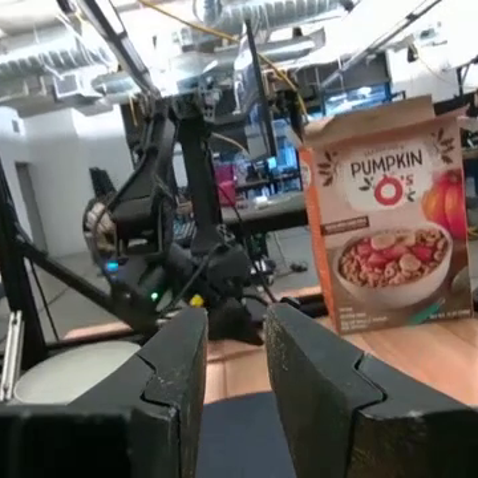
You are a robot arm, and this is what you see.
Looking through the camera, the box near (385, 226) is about 61.1 centimeters away.
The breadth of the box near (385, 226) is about 21.5 centimeters.
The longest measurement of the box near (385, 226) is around 31.7 centimeters.
